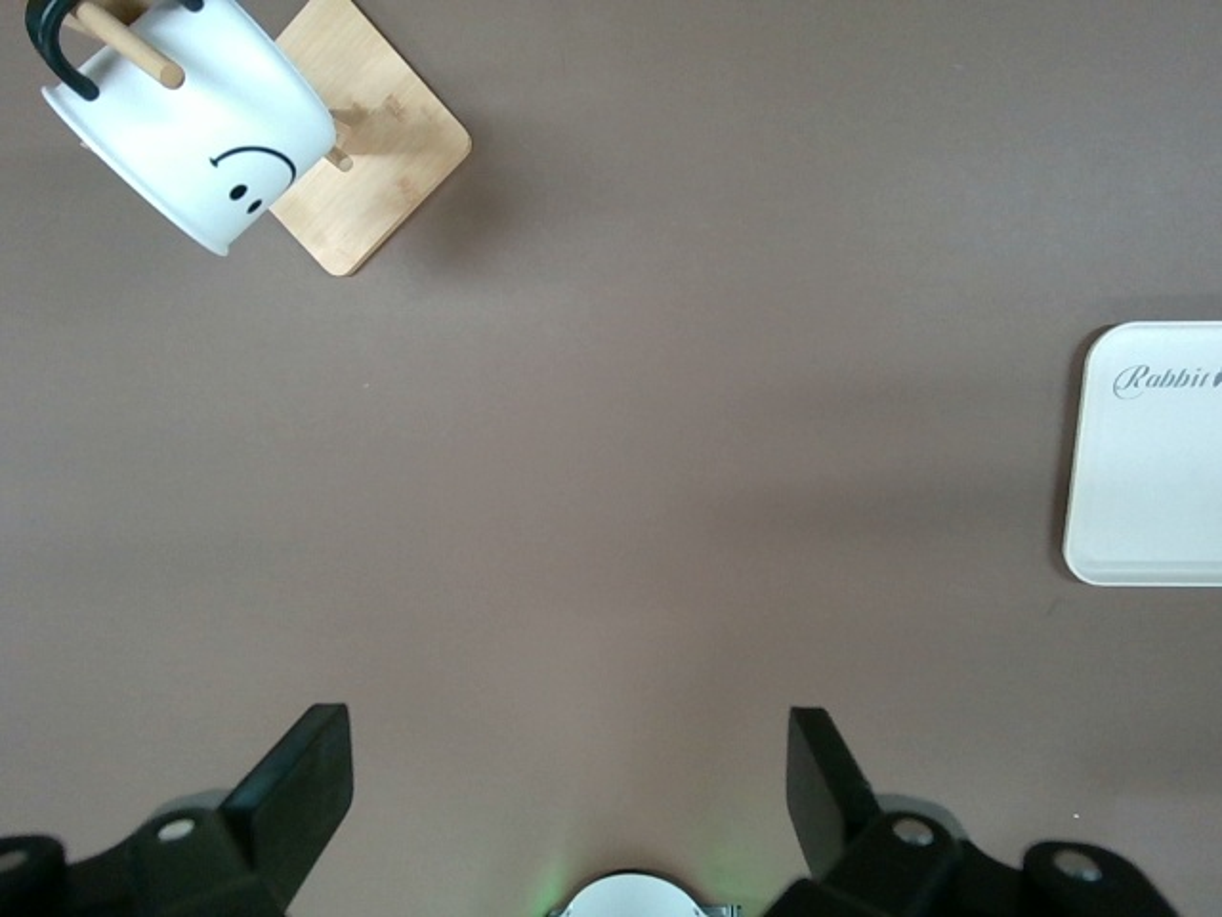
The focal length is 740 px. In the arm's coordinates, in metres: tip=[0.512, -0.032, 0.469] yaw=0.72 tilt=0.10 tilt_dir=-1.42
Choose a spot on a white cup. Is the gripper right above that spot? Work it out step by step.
White cup: pixel (214, 148)
Going straight down, the gripper lands at: (636, 441)
Offset right in the image ≈ -0.179 m
Offset up in the image ≈ 0.176 m
Image right, in the arm's axes = (cos(yaw), sin(yaw)) = (cos(0.72), sin(0.72)) = (0.752, 0.659)
Image up, in the arm's axes = (-sin(yaw), cos(yaw)) = (-0.659, 0.752)
Move = offset right × image right + offset up × image up = -0.179 × (0.752, 0.659) + 0.176 × (-0.659, 0.752) = (-0.251, 0.014) m
Target = tip + move = (0.512, -0.032) + (-0.251, 0.014) = (0.261, -0.018) m
Distance to move = √((-0.251)² + 0.014²) = 0.251 m
Lined up (within 0.02 m)? 0.251 ≥ 0.02, so no
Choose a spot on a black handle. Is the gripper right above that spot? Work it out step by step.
Black handle: pixel (44, 37)
Going straight down, the gripper lands at: (636, 441)
Offset right in the image ≈ -0.224 m
Offset up in the image ≈ 0.211 m
Image right, in the arm's axes = (cos(yaw), sin(yaw)) = (cos(0.72), sin(0.72)) = (0.752, 0.659)
Image up, in the arm's axes = (-sin(yaw), cos(yaw)) = (-0.659, 0.752)
Move = offset right × image right + offset up × image up = -0.224 × (0.752, 0.659) + 0.211 × (-0.659, 0.752) = (-0.307, 0.011) m
Target = tip + move = (0.512, -0.032) + (-0.307, 0.011) = (0.205, -0.021) m
Distance to move = √((-0.307)² + 0.011²) = 0.307 m
Lined up (within 0.02 m)? 0.307 ≥ 0.02, so no
